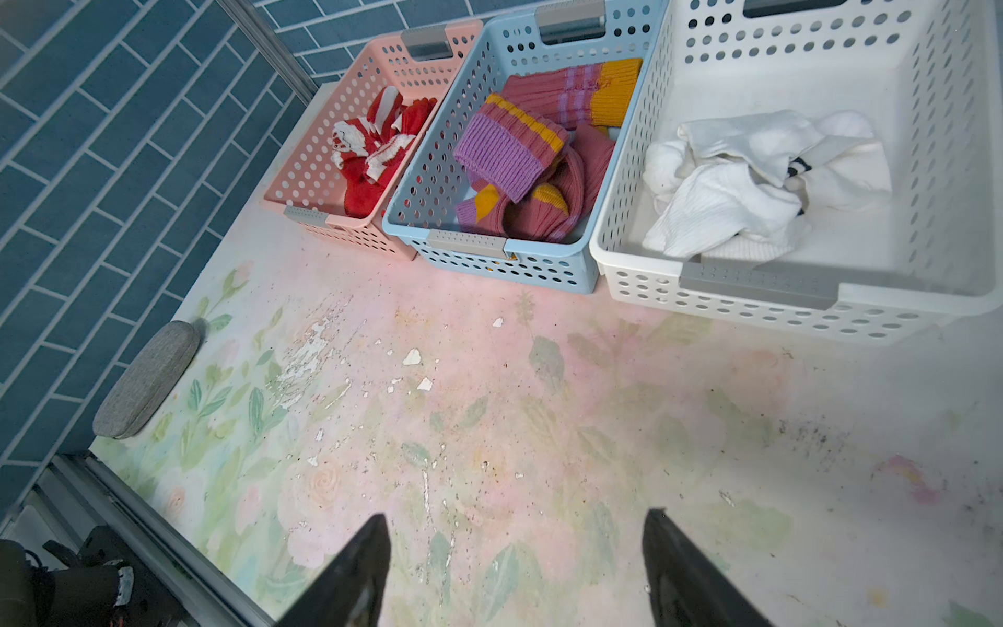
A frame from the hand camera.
(1) Order the grey case seen at [146, 380] and the white basket seen at [803, 60] by distance to the camera: which is closest?
Solution: In the depth comparison of the grey case seen at [146, 380] and the white basket seen at [803, 60], the closer one is the white basket.
(2) how wide would u say the grey case seen at [146, 380] is
Solution: For the grey case seen at [146, 380], the width is 64 mm.
